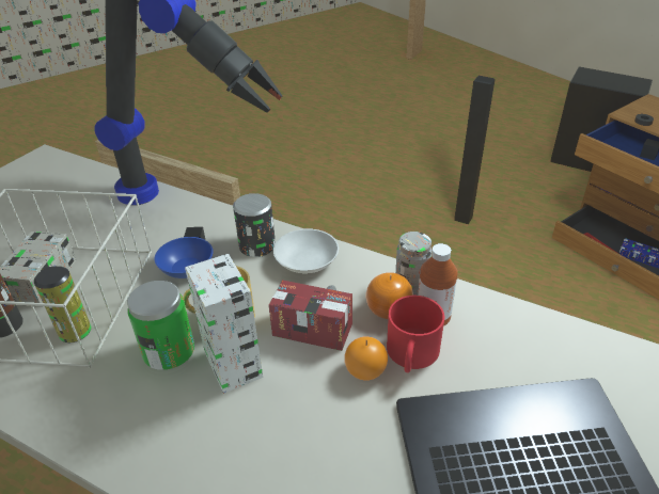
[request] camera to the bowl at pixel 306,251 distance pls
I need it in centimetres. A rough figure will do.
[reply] 119
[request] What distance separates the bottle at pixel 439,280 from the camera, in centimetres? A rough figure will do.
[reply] 96
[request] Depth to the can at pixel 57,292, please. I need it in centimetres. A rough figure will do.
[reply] 94
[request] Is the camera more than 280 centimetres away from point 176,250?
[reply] no
